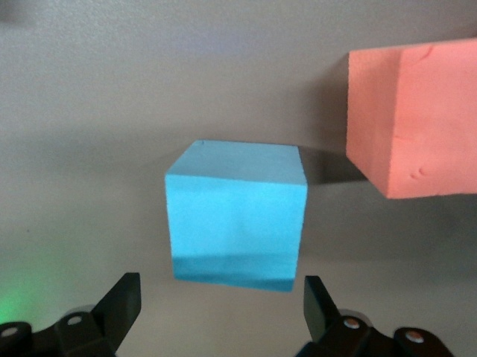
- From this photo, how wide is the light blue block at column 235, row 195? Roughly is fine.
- 0.06 m
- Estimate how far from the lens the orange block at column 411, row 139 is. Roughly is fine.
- 0.11 m
